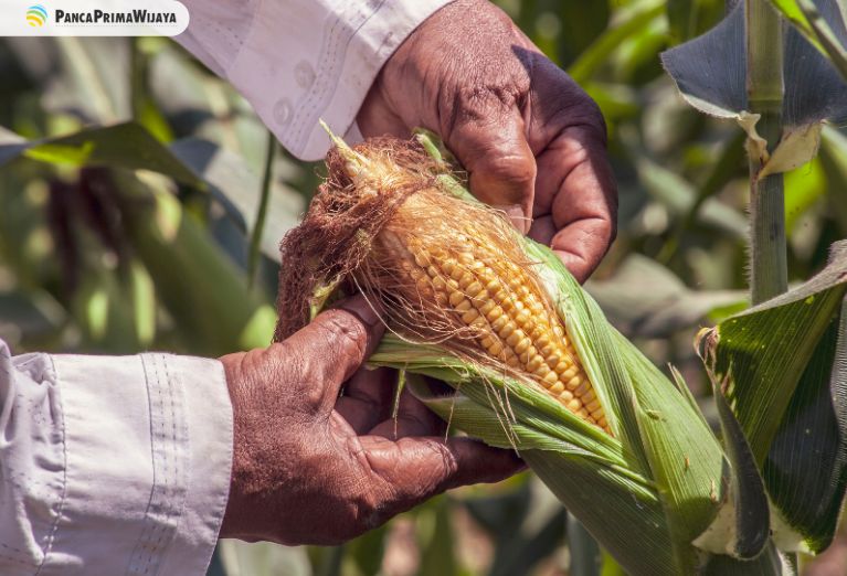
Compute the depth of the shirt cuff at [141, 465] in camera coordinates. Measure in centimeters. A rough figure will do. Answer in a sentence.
The range from the camera to the shirt cuff at [141, 465] is 78 centimeters.
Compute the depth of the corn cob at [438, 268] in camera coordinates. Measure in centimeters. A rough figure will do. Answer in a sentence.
The range from the camera to the corn cob at [438, 268] is 86 centimeters.
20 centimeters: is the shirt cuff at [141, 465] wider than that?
no
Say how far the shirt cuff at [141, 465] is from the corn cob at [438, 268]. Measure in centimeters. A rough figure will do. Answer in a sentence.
As the crow flies, the shirt cuff at [141, 465] to the corn cob at [438, 268] is 18 centimeters.
